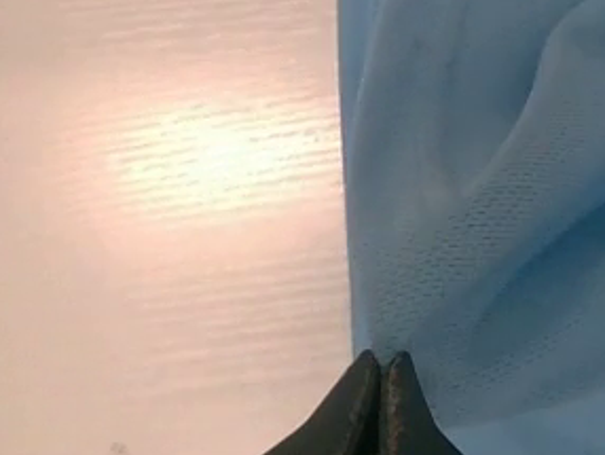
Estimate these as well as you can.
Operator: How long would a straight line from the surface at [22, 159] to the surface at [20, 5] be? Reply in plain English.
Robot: Roughly 49 mm.
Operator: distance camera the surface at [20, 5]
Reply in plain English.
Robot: Estimated at 282 mm.
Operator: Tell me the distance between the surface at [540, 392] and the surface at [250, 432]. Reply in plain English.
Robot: Somewhere around 107 mm.
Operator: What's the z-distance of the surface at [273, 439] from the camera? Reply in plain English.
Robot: Somewhere near 296 mm.
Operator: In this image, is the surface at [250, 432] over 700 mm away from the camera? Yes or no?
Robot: No.
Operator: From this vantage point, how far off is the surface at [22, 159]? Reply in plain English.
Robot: I'd say 291 mm.
